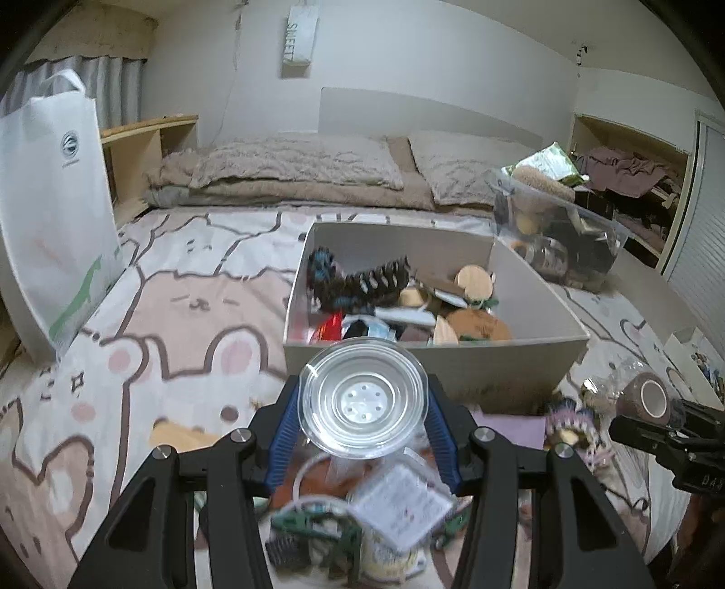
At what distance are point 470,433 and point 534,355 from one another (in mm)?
196

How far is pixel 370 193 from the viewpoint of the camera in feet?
2.637

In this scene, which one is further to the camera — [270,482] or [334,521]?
[334,521]

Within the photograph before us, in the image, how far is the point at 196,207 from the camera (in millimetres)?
716

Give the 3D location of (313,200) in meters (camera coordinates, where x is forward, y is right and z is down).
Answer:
(0.788, -0.140, -0.335)

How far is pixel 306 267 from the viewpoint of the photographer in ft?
1.139

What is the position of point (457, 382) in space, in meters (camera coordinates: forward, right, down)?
(0.233, 0.088, 0.064)

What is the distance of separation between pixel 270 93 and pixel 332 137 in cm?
40.0

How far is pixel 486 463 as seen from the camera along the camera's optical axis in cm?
6.5

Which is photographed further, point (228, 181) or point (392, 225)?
point (228, 181)

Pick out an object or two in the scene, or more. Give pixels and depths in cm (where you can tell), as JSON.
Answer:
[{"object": "open grey box", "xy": [435, 351], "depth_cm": 20.6}, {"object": "white shopping bag", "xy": [55, 218]}, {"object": "cartoon-bear sheet", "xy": [159, 340], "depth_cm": 31.9}, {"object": "round clear plastic tub", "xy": [363, 394]}, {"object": "clear plastic bin", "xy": [558, 245]}]

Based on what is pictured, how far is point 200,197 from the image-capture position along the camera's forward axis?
0.709 meters

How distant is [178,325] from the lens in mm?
349

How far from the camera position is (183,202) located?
70.7cm

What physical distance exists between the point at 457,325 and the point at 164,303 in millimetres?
456

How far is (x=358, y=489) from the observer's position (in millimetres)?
193

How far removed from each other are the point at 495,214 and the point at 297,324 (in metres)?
0.645

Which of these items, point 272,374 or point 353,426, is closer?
point 353,426
